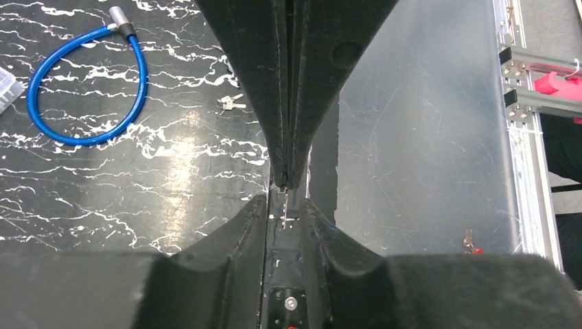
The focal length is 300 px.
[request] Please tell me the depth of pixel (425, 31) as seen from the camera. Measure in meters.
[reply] around 0.662 m
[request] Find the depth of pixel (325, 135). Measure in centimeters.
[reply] around 55.6 cm
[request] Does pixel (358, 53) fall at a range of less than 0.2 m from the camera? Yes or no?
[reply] yes
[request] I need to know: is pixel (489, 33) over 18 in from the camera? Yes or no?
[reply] yes
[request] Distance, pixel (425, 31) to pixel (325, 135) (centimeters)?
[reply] around 36.0 cm
